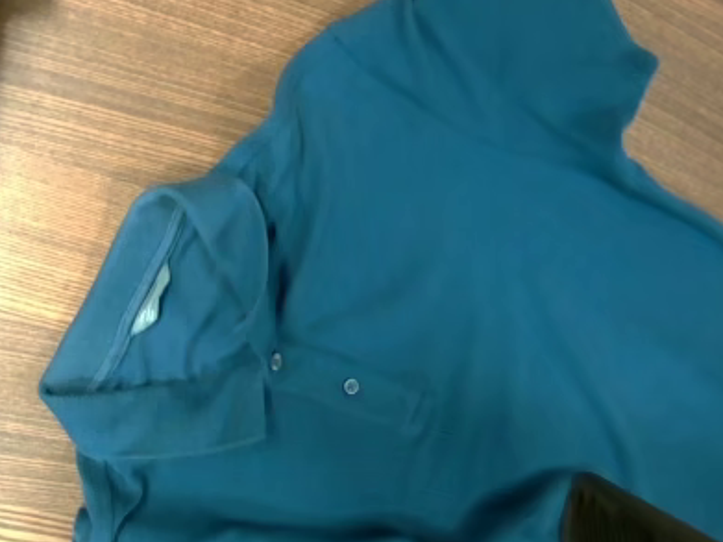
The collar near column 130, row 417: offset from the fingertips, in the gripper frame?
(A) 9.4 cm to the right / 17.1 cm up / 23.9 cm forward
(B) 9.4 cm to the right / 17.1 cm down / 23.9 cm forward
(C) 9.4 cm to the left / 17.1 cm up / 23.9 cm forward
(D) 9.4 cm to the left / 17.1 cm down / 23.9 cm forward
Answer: D
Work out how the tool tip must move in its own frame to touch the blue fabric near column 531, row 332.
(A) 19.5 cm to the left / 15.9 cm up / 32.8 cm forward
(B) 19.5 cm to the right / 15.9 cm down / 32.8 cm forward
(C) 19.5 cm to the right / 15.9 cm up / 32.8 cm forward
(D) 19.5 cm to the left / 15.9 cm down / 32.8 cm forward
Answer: B
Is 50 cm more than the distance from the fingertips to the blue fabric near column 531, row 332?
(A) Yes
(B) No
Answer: A
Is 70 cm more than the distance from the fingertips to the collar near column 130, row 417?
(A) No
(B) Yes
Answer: B
